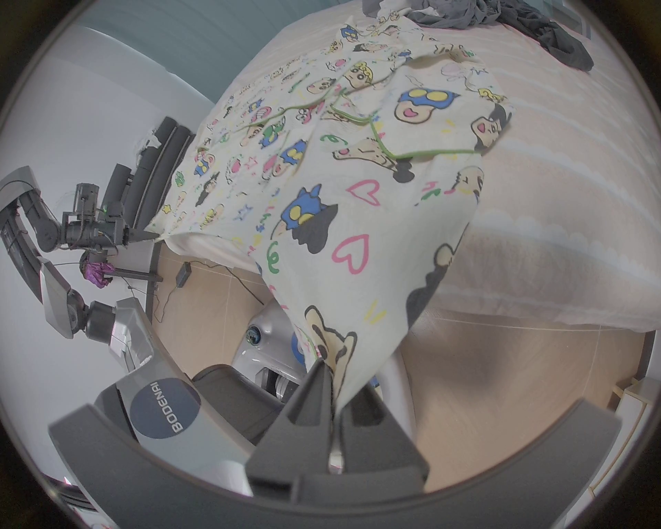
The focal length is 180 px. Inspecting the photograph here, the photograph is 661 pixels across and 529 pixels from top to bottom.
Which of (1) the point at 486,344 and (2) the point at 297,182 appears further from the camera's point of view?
(1) the point at 486,344

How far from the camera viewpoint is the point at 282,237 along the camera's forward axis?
0.126 meters

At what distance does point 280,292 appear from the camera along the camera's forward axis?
4.52 inches

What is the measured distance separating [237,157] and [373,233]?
0.253m

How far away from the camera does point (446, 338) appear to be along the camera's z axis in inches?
16.86

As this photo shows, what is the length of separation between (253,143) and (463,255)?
0.283 metres

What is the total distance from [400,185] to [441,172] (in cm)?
2.7

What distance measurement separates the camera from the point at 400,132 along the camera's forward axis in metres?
0.108

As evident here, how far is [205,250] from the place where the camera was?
0.307m

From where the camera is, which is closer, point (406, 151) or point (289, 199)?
point (406, 151)

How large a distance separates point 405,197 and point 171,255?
195.3cm

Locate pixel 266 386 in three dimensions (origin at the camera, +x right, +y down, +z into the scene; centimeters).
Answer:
(-16.7, 32.1, 39.9)

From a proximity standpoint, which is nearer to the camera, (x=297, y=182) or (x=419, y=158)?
(x=419, y=158)

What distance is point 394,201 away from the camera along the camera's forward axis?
0.098 metres

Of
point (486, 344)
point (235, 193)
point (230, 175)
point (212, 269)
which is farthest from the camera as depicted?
point (212, 269)

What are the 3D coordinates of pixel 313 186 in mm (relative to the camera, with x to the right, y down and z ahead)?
(-12, -58, 127)

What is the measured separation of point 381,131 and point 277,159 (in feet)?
0.365

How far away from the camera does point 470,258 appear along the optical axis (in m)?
0.116

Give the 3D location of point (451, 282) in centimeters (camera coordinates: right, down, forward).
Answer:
(10.2, 1.5, 13.2)

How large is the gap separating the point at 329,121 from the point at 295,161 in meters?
0.052

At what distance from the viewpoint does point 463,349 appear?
0.397 metres

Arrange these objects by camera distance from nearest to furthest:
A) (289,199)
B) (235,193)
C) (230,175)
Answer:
1. (289,199)
2. (235,193)
3. (230,175)

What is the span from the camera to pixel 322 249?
0.338ft
